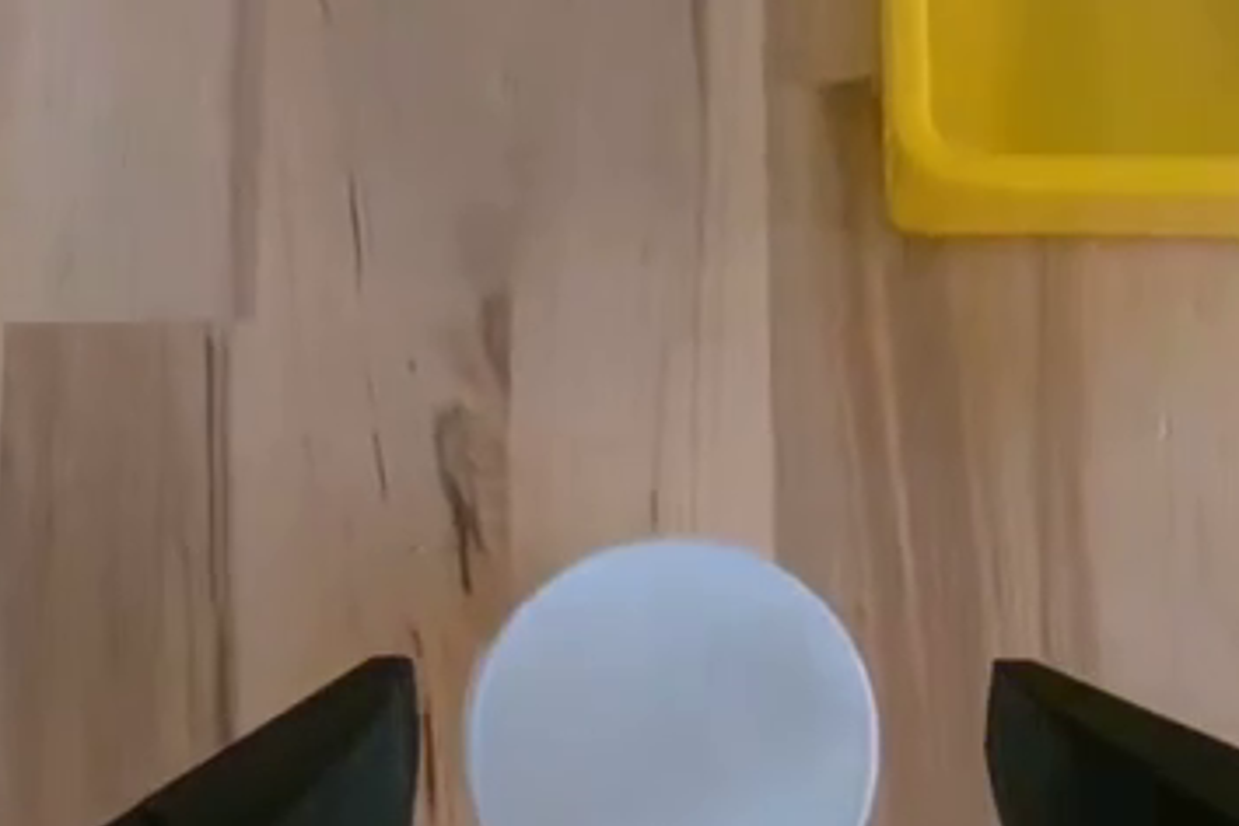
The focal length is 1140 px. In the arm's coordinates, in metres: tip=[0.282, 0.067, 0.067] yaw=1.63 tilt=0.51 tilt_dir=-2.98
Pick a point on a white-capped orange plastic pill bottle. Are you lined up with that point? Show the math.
White-capped orange plastic pill bottle: pixel (677, 747)
Spot straight below the gripper: (718, 697)
Offset right in the picture ≈ -0.004 m
Offset up in the picture ≈ -0.006 m
Picture right, in the arm's axes = (cos(yaw), sin(yaw)) = (cos(1.63), sin(1.63)) = (-0.059, 0.998)
Picture up, in the arm's axes = (-sin(yaw), cos(yaw)) = (-0.998, -0.059)
Move = offset right × picture right + offset up × picture up = -0.004 × (-0.059, 0.998) + (-0.006) × (-0.998, -0.059) = (0.006, -0.004) m
Target = tip + move = (0.282, 0.067) + (0.006, -0.004) = (0.288, 0.063) m
Length of the move = √(0.006² + (-0.004)²) = 0.007 m
Lined up (within 0.02 m)? 0.007 < 0.02, so yes
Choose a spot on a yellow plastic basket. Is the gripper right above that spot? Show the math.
Yellow plastic basket: pixel (1153, 187)
Spot straight below the gripper: (718, 697)
Offset right in the picture ≈ 0.054 m
Offset up in the picture ≈ 0.062 m
Picture right, in the arm's axes = (cos(yaw), sin(yaw)) = (cos(1.63), sin(1.63)) = (-0.059, 0.998)
Picture up, in the arm's axes = (-sin(yaw), cos(yaw)) = (-0.998, -0.059)
Move = offset right × picture right + offset up × picture up = 0.054 × (-0.059, 0.998) + 0.062 × (-0.998, -0.059) = (-0.065, 0.050) m
Target = tip + move = (0.282, 0.067) + (-0.065, 0.050) = (0.217, 0.117) m
Length of the move = √((-0.065)² + 0.050²) = 0.082 m
Lined up (within 0.02 m)? 0.082 ≥ 0.02, so no
